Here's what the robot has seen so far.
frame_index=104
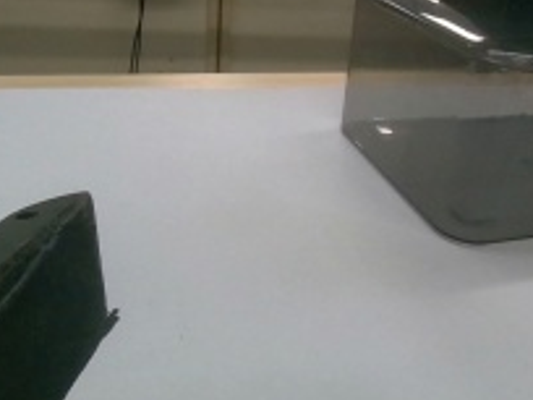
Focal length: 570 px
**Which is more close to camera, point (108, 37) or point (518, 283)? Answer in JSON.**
{"answer": "point (518, 283)"}

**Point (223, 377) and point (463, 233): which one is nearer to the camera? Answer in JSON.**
{"answer": "point (223, 377)"}

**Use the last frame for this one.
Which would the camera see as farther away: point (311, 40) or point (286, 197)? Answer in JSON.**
{"answer": "point (311, 40)"}

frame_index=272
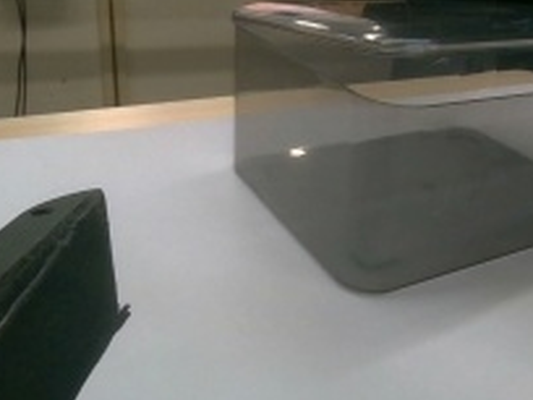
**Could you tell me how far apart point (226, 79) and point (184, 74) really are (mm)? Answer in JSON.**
{"answer_mm": 132}

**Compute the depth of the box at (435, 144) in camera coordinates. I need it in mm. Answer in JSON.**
{"answer_mm": 243}

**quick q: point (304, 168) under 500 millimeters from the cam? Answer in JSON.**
{"answer": true}

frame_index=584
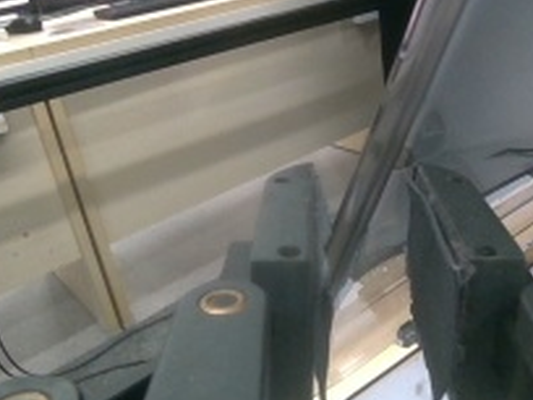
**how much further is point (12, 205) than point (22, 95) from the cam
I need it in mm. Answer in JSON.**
{"answer_mm": 394}

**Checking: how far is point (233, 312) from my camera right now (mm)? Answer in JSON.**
{"answer_mm": 70}

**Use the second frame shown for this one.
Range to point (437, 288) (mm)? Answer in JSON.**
{"answer_mm": 283}

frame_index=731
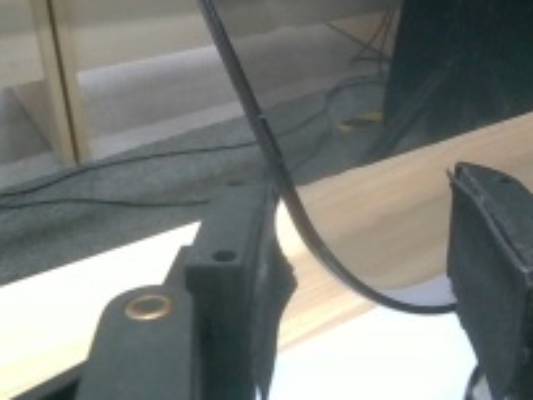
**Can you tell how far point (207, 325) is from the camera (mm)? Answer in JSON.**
{"answer_mm": 74}

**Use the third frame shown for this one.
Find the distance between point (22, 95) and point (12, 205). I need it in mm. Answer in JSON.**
{"answer_mm": 463}

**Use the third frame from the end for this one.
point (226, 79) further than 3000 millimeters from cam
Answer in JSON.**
{"answer": false}

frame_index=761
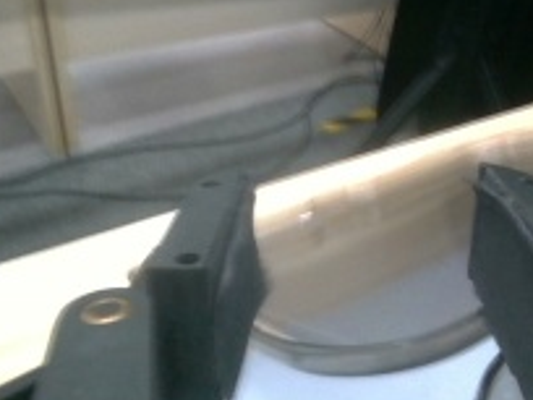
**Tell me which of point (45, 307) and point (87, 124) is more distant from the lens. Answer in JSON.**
{"answer": "point (87, 124)"}

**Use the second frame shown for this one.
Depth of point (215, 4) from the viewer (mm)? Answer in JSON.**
{"answer_mm": 1566}

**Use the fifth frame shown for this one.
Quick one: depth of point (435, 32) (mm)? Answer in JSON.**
{"answer_mm": 1311}

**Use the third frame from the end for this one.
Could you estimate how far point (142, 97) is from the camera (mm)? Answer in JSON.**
{"answer_mm": 1344}

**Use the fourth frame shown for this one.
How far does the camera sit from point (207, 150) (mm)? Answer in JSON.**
{"answer_mm": 1530}

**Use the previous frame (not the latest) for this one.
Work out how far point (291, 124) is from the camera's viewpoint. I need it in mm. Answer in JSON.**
{"answer_mm": 118}

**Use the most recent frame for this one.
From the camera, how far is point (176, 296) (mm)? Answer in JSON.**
{"answer_mm": 75}

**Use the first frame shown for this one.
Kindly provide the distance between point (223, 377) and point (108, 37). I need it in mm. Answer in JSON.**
{"answer_mm": 1385}

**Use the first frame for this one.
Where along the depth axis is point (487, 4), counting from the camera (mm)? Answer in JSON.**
{"answer_mm": 318}

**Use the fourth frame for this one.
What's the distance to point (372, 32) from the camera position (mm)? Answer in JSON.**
{"answer_mm": 144}

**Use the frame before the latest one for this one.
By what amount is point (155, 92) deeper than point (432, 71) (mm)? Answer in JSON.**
{"answer_mm": 1575}

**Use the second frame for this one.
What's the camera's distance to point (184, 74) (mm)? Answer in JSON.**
{"answer_mm": 1628}

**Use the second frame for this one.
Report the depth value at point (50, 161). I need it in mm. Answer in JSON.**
{"answer_mm": 381}

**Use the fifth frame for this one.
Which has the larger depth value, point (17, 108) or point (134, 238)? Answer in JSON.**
{"answer": "point (17, 108)"}

